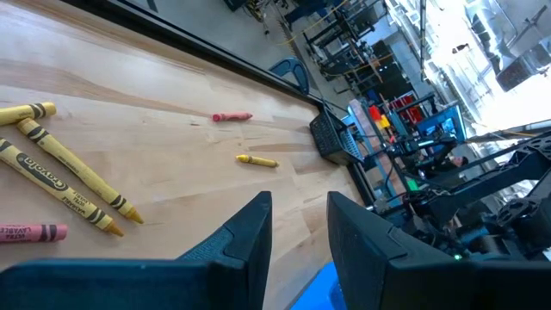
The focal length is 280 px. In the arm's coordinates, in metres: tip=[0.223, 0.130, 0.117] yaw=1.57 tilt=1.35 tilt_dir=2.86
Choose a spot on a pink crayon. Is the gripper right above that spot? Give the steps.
Pink crayon: pixel (14, 232)
Spot straight below the gripper: (114, 297)
Gap right in the picture ~ -0.063 m
Gap up in the picture ~ 0.008 m
Picture right, in the arm's axes = (cos(yaw), sin(yaw)) = (cos(1.57), sin(1.57)) = (0.001, 1.000)
Picture up, in the arm's axes = (-sin(yaw), cos(yaw)) = (-1.000, 0.001)
Move = gap right * picture right + gap up * picture up = -0.063 * (0.001, 1.000) + 0.008 * (-1.000, 0.001) = (-0.008, -0.063) m
New position = tip + move = (0.223, 0.130) + (-0.008, -0.063) = (0.215, 0.067) m
Distance to move = sqrt((-0.008)**2 + (-0.063)**2) = 0.064 m
Lined up (within 0.02 m)? 0.064 >= 0.02, so no
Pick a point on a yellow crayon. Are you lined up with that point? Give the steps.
Yellow crayon: pixel (29, 127)
Spot straight below the gripper: (114, 297)
Gap right in the picture ~ -0.093 m
Gap up in the picture ~ 0.065 m
Picture right, in the arm's axes = (cos(yaw), sin(yaw)) = (cos(1.57), sin(1.57)) = (0.001, 1.000)
Picture up, in the arm's axes = (-sin(yaw), cos(yaw)) = (-1.000, 0.001)
Move = gap right * picture right + gap up * picture up = -0.093 * (0.001, 1.000) + 0.065 * (-1.000, 0.001) = (-0.065, -0.093) m
New position = tip + move = (0.223, 0.130) + (-0.065, -0.093) = (0.158, 0.037) m
Distance to move = sqrt((-0.065)**2 + (-0.093)**2) = 0.113 m
Lined up (within 0.02 m)? 0.113 >= 0.02, so no
